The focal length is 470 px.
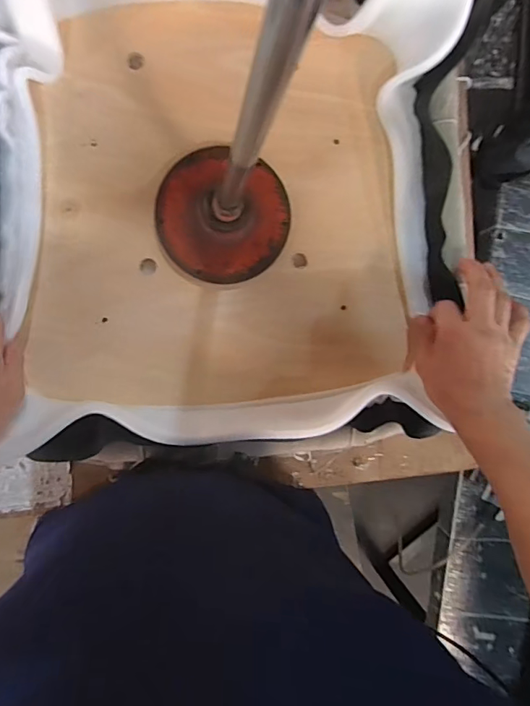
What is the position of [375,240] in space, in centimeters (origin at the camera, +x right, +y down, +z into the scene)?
(12.7, -13.2, 54.6)

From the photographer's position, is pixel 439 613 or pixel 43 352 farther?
pixel 439 613

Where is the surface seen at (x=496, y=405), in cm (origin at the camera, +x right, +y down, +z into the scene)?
(21.8, 4.8, 45.4)

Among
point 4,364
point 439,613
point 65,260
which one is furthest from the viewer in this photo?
point 439,613

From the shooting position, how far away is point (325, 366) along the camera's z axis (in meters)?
0.543

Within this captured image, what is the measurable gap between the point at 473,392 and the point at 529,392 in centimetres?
59.6

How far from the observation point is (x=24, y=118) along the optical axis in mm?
457

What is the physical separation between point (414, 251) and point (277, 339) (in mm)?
191

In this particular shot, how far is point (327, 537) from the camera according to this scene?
0.572m

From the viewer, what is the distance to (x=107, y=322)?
50.9 centimetres

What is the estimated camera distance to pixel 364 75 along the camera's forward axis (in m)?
0.544

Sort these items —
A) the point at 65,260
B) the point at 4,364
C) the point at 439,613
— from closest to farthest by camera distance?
the point at 4,364 → the point at 65,260 → the point at 439,613

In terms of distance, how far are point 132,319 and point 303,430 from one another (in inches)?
8.62

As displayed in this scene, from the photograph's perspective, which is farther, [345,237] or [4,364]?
[345,237]

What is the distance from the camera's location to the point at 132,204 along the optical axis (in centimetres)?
49.9

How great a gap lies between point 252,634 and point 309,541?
113mm

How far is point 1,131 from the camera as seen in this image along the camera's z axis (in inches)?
17.75

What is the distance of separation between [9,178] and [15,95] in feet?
0.265

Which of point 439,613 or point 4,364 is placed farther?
point 439,613

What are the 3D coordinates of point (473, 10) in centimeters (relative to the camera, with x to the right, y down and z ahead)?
(20.7, -34.2, 46.5)

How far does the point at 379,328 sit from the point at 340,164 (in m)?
0.194

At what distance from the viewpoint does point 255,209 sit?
1.641 ft

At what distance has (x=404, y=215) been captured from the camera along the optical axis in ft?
1.777
